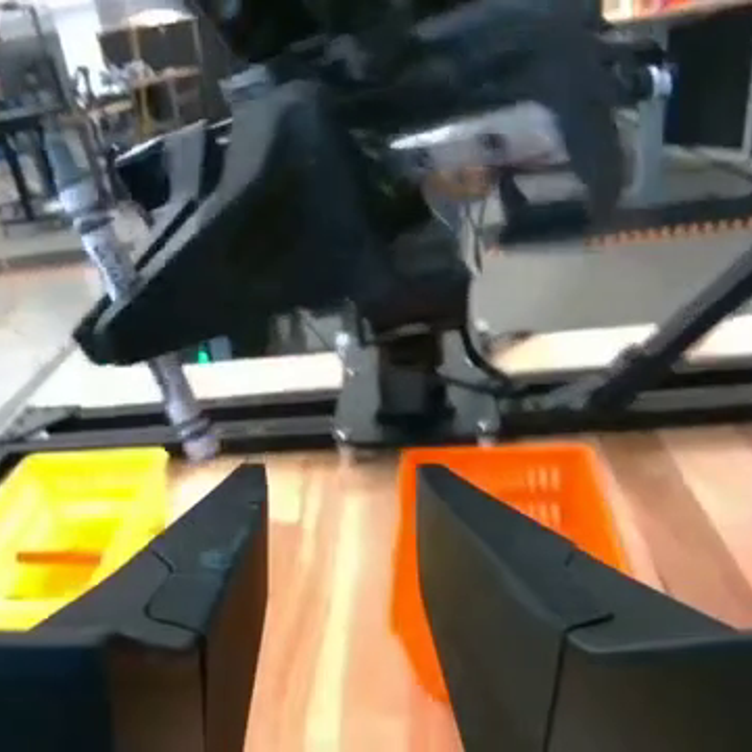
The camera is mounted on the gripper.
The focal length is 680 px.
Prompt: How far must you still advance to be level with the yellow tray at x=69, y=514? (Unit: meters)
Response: 0.352

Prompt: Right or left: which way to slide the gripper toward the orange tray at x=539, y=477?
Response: right

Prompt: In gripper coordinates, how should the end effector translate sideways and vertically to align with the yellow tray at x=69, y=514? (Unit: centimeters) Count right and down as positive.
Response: [-17.6, 21.6]

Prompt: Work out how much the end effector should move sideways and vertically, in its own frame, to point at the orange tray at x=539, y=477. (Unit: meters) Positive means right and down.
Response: [0.146, 0.143]

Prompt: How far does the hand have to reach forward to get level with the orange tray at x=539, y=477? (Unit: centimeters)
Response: 27.7

